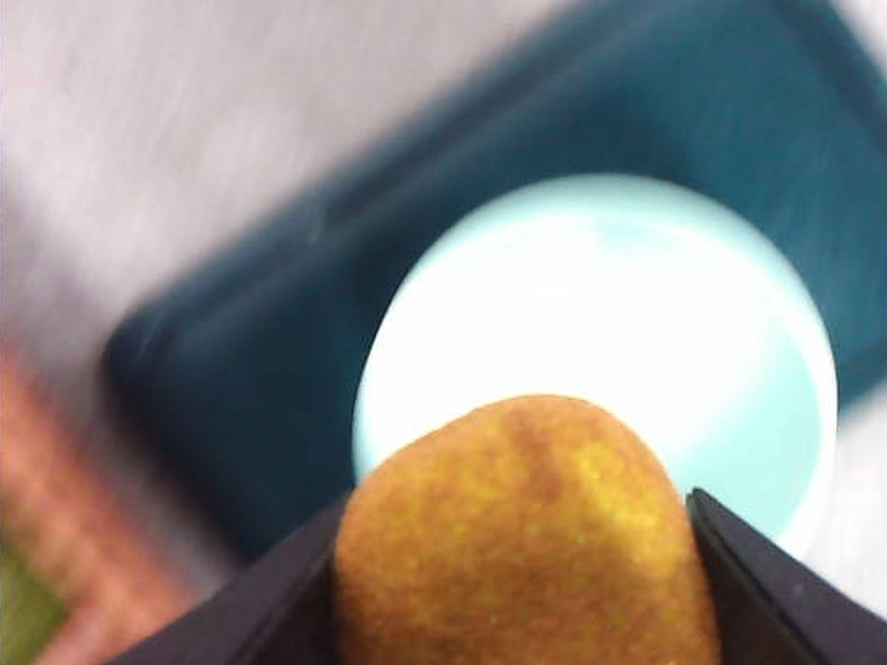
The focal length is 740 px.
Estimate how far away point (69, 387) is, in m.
0.25
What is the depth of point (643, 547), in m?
0.10
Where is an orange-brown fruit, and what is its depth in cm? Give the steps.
Pixel: (521, 582)
Opposite edges: (336, 560), (699, 560)
Apparent size = 699 − 336 = 363 px
Physical size ≈ 5.0 cm
Depth = focal length × physical size ÷ apparent size = 740 × 5.0 ÷ 363 = 10.2 cm
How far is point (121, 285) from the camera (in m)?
0.25
